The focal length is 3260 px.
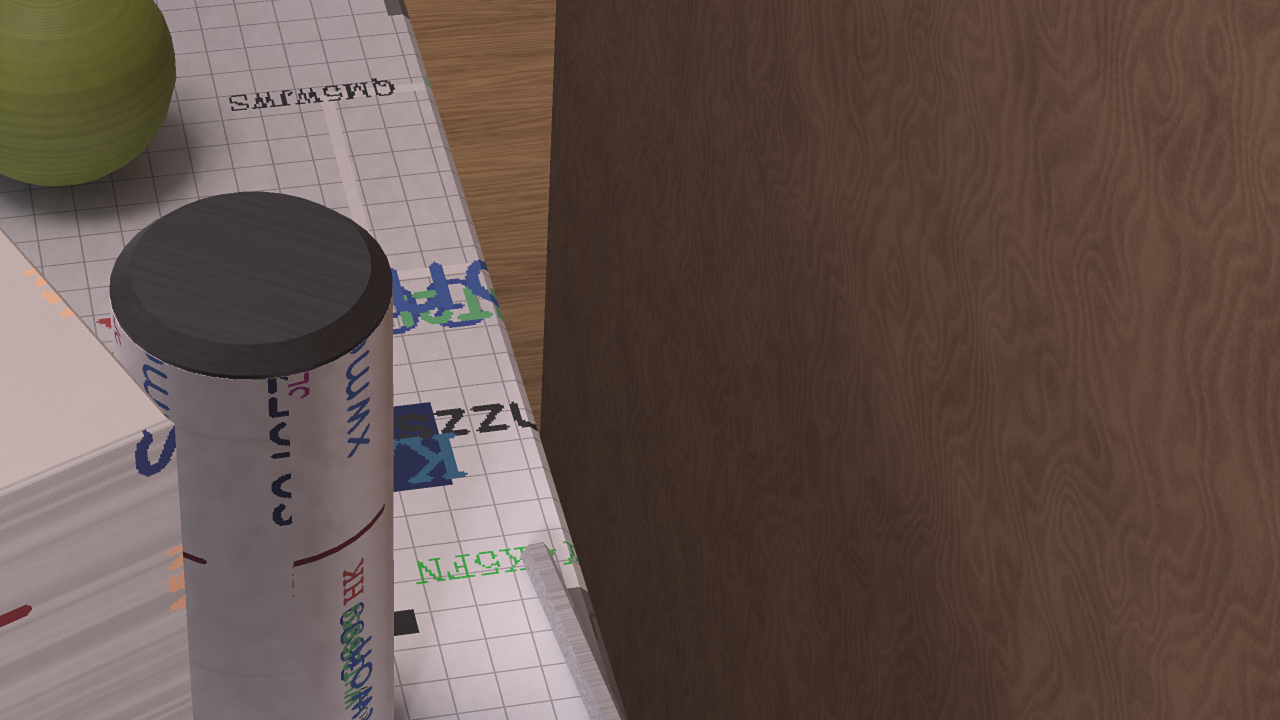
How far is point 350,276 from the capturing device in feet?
2.00

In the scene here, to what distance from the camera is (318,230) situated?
2.036 ft

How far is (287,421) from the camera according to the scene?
23.76 inches

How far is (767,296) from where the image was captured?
45.78 inches

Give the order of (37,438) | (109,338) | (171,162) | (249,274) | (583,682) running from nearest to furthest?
1. (37,438)
2. (249,274)
3. (583,682)
4. (109,338)
5. (171,162)

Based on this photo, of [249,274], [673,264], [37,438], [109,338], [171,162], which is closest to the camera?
[37,438]

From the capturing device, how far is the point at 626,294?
1404mm

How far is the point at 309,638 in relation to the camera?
25.33 inches

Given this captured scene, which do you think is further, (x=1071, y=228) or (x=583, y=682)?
(x=1071, y=228)

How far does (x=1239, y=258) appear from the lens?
28.93 inches

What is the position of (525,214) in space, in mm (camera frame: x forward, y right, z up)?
(1856, -65, 83)

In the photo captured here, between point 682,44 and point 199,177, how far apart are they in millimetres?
427

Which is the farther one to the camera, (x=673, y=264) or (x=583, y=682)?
(x=673, y=264)

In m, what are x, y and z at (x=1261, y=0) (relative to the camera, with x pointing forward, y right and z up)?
(0.706, 0.134, 0.078)

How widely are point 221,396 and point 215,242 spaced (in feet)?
0.11

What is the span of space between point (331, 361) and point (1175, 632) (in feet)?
0.93

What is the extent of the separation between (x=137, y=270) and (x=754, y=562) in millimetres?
643

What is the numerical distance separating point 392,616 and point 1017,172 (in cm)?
27.8

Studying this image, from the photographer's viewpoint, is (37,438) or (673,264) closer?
(37,438)

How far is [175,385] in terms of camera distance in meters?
0.60

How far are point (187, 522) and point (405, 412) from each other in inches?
6.44

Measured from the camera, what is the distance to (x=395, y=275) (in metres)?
0.82

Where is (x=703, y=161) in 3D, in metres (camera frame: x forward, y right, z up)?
(1.235, 0.024, 0.075)
